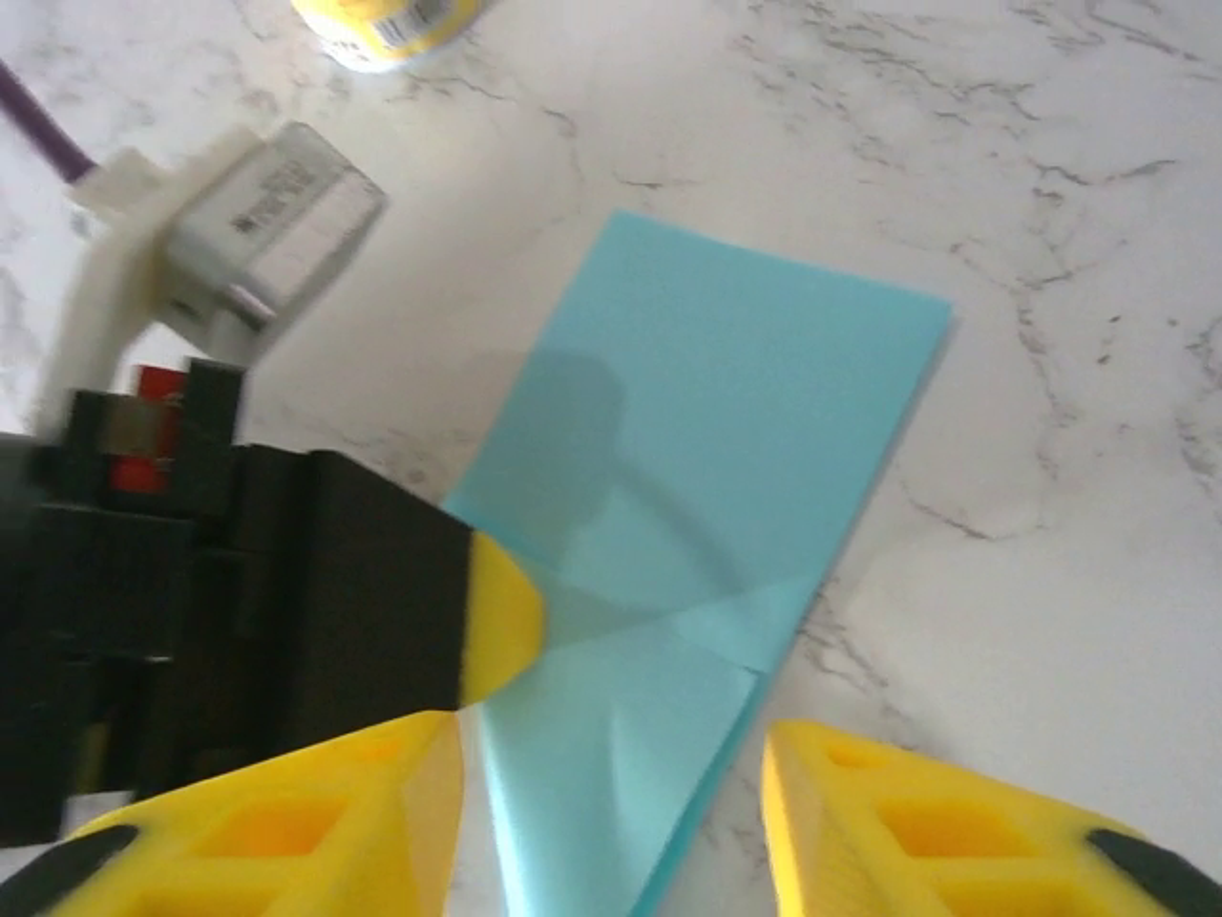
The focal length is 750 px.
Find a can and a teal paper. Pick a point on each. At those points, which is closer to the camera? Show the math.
Can: pixel (371, 37), depth ≈ 25.8 cm
Teal paper: pixel (684, 449), depth ≈ 19.0 cm
Compare the depths: 19.0 < 25.8
Closer: teal paper
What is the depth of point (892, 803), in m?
0.07
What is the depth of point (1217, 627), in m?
0.14
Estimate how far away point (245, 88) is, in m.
0.29
